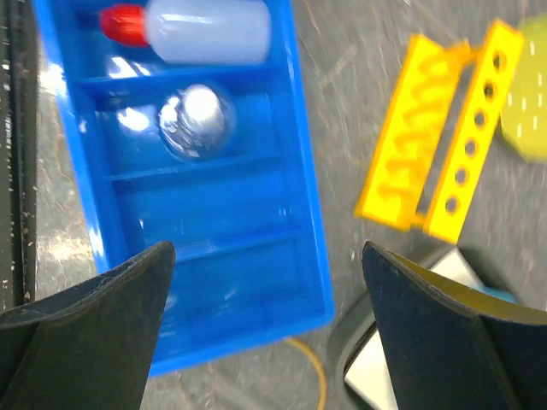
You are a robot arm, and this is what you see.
### Is the pointing axis of your fingers within 4 cm of the bottle at (194,32)?
no

### From the jaws, how far left or right is the yellow rack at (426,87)? In centimeters, please.
right: 19.6

### After going 60 cm forward, am I still short of the yellow rack?
no

